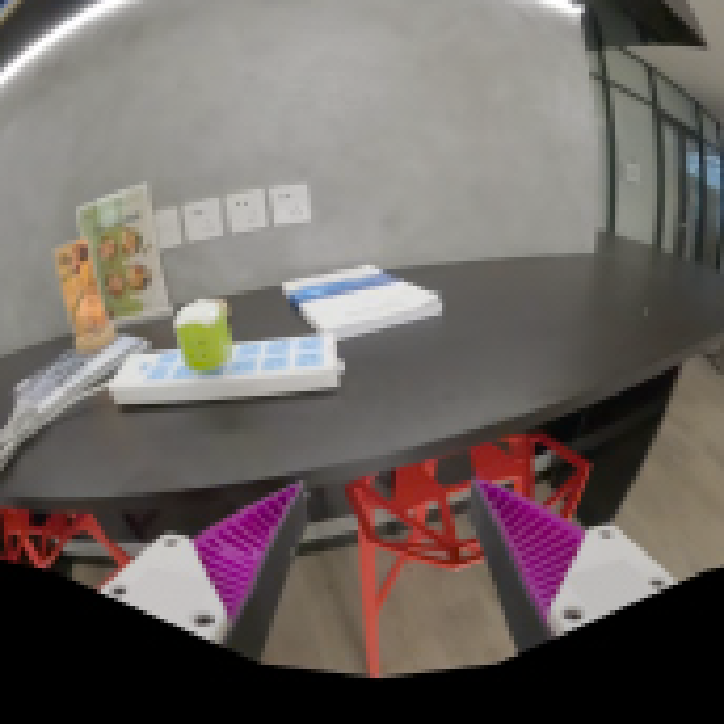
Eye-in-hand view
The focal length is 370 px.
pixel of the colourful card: (107, 267)
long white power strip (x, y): (246, 368)
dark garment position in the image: No dark garment visible.
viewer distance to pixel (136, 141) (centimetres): 60.0
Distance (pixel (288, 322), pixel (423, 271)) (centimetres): 38.6
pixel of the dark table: (498, 347)
